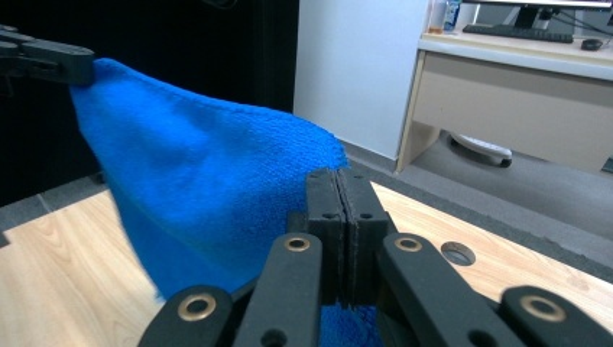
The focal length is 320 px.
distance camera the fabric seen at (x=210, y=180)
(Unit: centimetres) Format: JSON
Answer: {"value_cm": 16.5}
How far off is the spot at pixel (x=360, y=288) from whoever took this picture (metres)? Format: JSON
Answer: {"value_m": 0.078}
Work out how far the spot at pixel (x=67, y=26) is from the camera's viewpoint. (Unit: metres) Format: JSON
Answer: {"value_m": 1.276}
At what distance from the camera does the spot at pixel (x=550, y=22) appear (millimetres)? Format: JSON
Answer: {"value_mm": 1617}
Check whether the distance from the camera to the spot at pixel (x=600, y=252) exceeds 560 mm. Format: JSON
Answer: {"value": true}
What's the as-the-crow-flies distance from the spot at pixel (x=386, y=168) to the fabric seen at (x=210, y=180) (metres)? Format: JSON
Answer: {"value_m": 1.701}
